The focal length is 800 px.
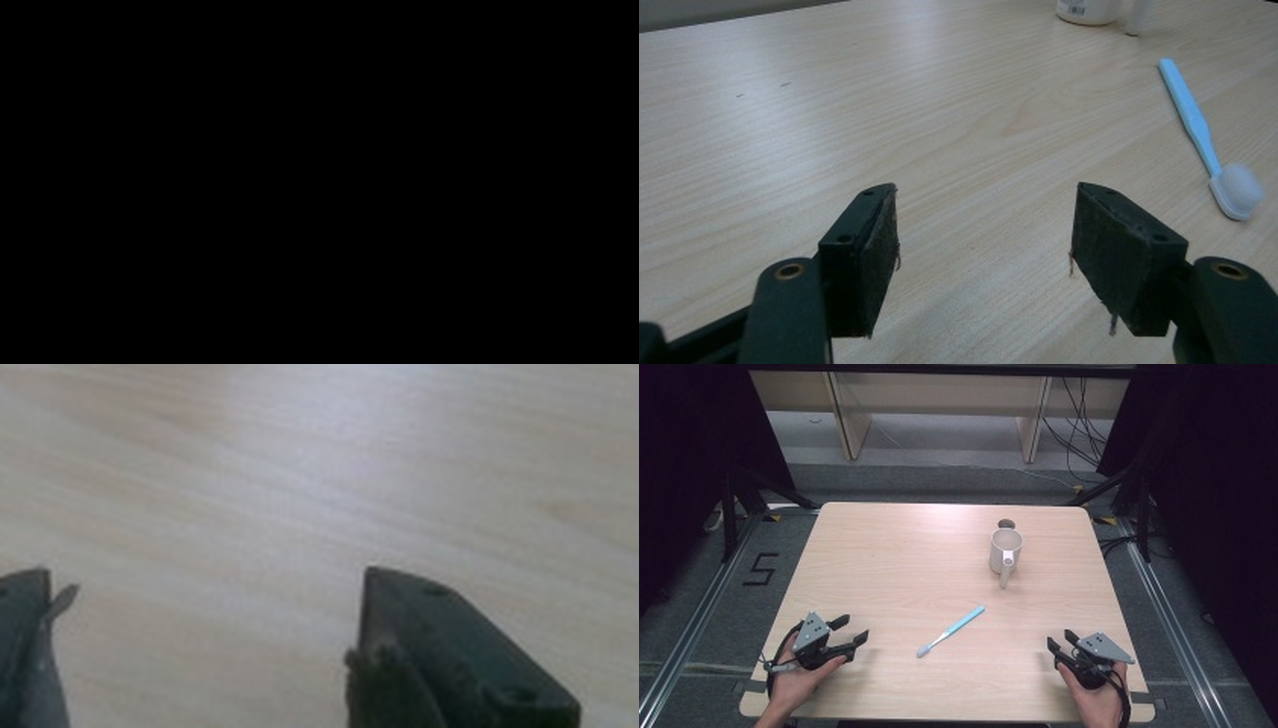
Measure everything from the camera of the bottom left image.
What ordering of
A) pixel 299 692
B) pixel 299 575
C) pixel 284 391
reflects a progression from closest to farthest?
pixel 299 692
pixel 299 575
pixel 284 391

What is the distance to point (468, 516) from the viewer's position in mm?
193

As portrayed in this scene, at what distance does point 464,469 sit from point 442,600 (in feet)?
0.376

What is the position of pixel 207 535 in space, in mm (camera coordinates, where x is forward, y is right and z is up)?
(177, -25, 2)

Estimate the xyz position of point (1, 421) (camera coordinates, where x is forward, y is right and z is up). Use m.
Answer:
(0.195, -0.081, 0.033)

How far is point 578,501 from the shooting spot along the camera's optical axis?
203mm

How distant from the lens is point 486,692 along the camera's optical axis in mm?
77

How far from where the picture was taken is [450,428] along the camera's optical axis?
0.218 metres

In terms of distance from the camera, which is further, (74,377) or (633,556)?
(74,377)

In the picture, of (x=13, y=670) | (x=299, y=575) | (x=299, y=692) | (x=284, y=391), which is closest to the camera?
(x=13, y=670)

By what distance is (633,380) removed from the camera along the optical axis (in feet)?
0.802

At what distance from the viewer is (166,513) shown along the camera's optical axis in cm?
18.0

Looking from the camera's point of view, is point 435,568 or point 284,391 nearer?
point 435,568

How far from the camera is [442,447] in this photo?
0.211 metres

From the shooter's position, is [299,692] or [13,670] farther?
[299,692]

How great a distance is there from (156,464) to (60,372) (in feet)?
0.156

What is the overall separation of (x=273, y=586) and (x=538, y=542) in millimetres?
61

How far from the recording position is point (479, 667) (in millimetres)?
80

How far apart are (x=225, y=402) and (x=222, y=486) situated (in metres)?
0.034

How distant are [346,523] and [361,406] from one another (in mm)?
47

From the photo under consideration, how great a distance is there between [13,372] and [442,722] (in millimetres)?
173

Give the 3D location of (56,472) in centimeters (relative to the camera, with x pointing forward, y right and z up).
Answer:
(18.4, -6.2, 1.8)

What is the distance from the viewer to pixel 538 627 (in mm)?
172
